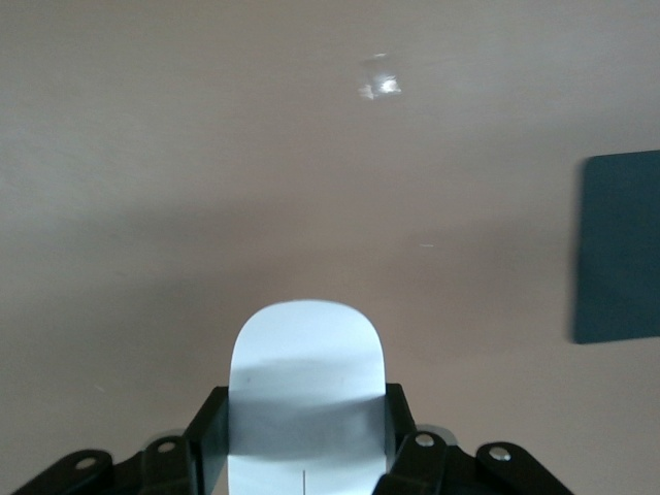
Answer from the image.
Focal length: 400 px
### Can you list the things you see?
Black gripper parts, white rounded object, dark teal rectangle, small clear shiny item

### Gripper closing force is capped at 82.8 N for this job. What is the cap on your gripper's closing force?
My gripper's closing force is capped at 82.8 N.

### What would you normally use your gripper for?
Grasping and holding objects

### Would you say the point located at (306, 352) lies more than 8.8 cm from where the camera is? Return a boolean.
true

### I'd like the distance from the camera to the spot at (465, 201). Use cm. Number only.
31.4

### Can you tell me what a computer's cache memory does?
Cache memory keeps frequently used data close to the processor so it can be accessed quickly.

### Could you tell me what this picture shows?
It shows a plain beige surface with a small clear shiny item and a dark teal rectangle on it, and a white rounded object between black gripper parts at the bottom.

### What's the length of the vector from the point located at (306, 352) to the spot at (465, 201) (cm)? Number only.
21.3

